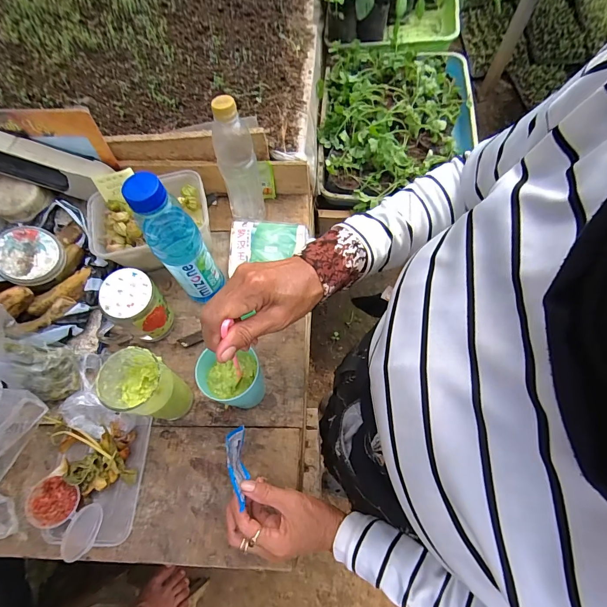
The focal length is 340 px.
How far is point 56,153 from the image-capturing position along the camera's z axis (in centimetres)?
54.6

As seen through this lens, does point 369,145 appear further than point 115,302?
Yes

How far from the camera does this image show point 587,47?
6.766 ft

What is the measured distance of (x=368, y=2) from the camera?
79.9 cm

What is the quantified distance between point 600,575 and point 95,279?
0.580 m

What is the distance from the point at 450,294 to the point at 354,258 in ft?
0.376

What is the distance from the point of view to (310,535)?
33.8 cm

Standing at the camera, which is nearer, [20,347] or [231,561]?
[231,561]

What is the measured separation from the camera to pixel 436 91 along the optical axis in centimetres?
75.6

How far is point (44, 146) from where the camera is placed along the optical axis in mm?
549

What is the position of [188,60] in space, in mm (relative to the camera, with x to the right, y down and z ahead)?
(-221, -461, 713)

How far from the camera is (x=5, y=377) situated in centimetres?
43.7

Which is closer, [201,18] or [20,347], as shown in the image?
[20,347]

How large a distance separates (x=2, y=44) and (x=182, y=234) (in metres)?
0.723

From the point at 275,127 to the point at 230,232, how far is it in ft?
0.630

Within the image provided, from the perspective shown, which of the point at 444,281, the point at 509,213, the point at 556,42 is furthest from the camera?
the point at 556,42

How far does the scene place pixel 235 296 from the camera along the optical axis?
270 millimetres

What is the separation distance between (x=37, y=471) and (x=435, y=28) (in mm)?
1261

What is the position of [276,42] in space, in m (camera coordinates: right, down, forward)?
(-0.053, -0.512, 0.742)

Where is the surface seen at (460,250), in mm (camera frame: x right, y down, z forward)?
(108, -35, 240)

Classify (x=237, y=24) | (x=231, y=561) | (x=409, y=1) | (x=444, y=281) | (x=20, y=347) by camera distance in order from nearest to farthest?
(x=444, y=281), (x=231, y=561), (x=20, y=347), (x=237, y=24), (x=409, y=1)

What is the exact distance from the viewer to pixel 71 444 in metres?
0.441

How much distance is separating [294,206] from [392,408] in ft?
1.537
